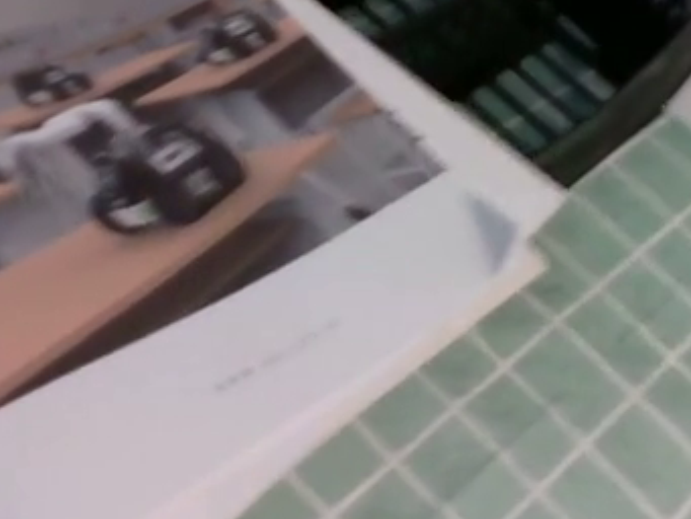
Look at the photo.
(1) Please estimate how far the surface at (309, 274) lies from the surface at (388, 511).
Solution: Approximately 12.8 cm
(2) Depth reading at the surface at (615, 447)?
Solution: Approximately 53.6 cm
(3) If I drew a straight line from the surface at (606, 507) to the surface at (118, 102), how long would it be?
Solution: Approximately 26.5 cm
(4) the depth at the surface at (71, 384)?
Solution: Approximately 34.5 cm
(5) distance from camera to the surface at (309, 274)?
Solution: Approximately 39.6 cm
